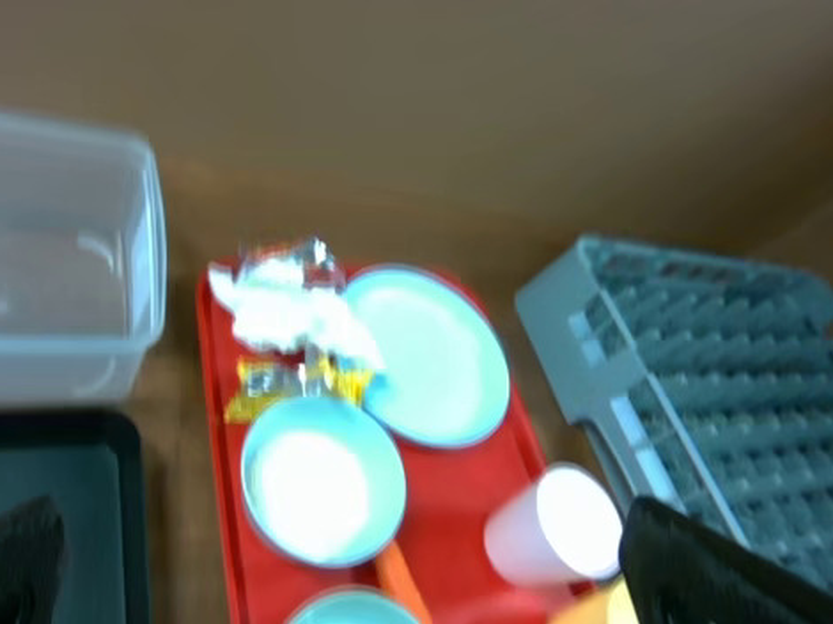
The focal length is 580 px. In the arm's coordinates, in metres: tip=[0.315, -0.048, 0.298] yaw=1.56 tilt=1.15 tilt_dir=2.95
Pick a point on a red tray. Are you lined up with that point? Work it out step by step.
Red tray: at (467, 479)
Where the gripper would land if lowered vertically: below the image
Offset right in the image ≈ 0.235 m
Offset up in the image ≈ 0.165 m
Image right, in the arm's axes = (cos(yaw), sin(yaw)) = (cos(1.56), sin(1.56)) = (0.011, 1.000)
Image up, in the arm's axes = (-sin(yaw), cos(yaw)) = (-1.000, 0.011)
Move = offset right · image right + offset up · image up = 0.235 · (0.011, 1.000) + 0.165 · (-1.000, 0.011) = (-0.162, 0.237) m
New position = tip + move = (0.315, -0.048) + (-0.162, 0.237) = (0.153, 0.189) m
Length of the move = √((-0.162)² + 0.237²) = 0.287 m
Lined up (within 0.02 m)? 0.287 ≥ 0.02, so no
